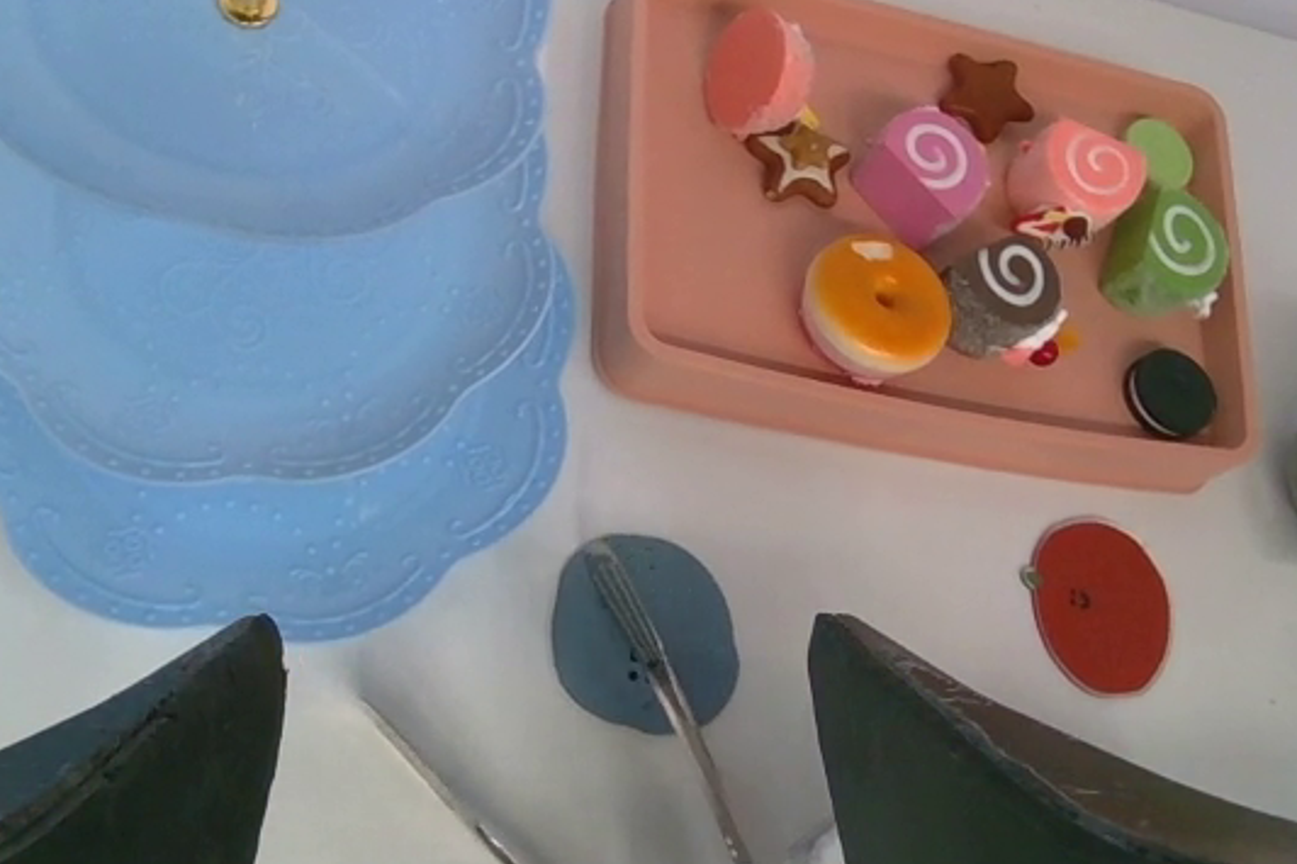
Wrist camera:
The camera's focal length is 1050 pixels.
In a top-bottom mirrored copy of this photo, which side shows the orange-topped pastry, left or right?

right

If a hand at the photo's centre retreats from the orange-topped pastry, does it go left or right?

left

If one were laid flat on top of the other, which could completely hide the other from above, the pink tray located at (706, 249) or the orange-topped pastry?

the pink tray

